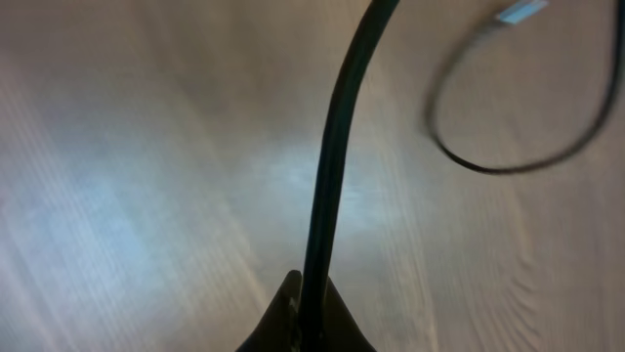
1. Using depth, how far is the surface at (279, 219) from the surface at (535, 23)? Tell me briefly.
approx 30.0 centimeters
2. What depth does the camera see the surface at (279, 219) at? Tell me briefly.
Approximately 30.2 centimeters.
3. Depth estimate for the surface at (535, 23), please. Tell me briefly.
Looks like 29.1 centimeters.
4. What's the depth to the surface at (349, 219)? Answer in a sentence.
The camera is 31.1 centimeters from the surface at (349, 219).
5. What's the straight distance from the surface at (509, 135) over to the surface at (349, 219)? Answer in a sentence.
It comes to 18.0 centimeters.
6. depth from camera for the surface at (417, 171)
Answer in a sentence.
Its depth is about 30.9 centimeters.
